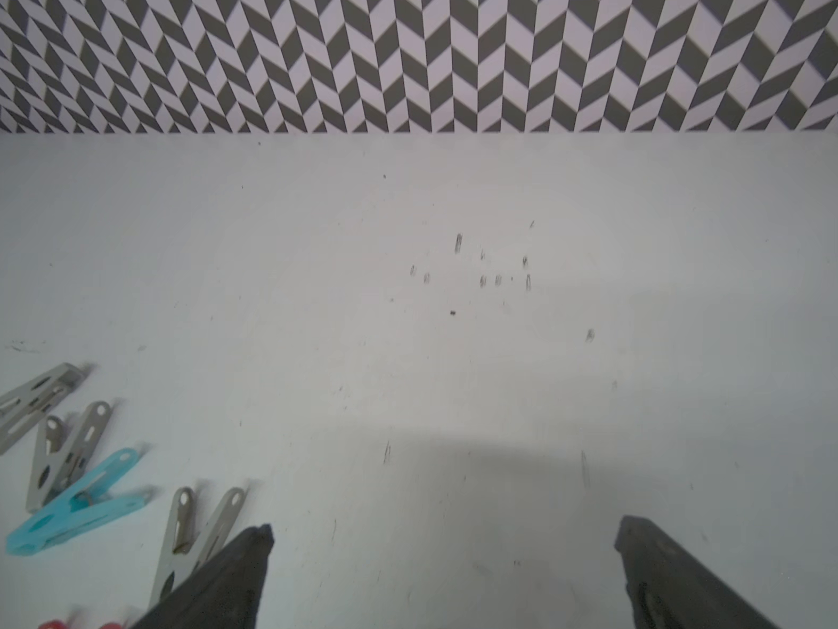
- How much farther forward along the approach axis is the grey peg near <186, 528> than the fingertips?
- 49 millimetres more.
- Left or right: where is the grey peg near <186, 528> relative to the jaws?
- Hmm, left.
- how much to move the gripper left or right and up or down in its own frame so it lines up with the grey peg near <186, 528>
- It's 112 millimetres left and 67 millimetres down.
